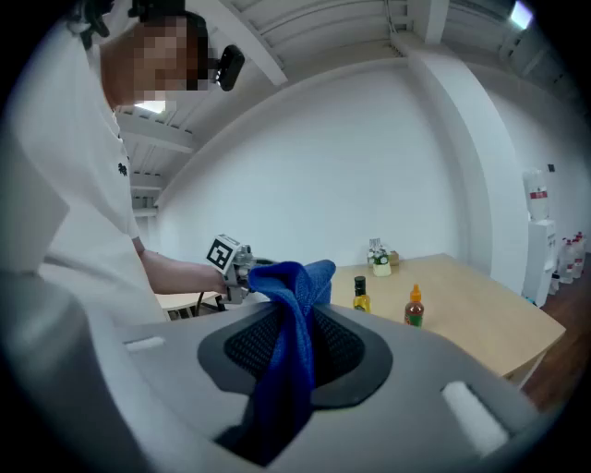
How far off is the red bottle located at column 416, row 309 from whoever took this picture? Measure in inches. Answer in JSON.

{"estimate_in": 11.4}

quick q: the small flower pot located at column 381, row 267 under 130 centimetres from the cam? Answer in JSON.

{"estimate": true}

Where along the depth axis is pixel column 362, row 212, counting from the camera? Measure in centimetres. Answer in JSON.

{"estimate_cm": 103.3}

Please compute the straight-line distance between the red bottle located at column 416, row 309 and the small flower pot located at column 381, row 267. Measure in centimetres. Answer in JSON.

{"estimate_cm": 50.8}

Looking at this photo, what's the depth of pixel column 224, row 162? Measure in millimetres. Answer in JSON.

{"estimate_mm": 1573}

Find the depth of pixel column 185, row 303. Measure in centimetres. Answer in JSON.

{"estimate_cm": 81.5}

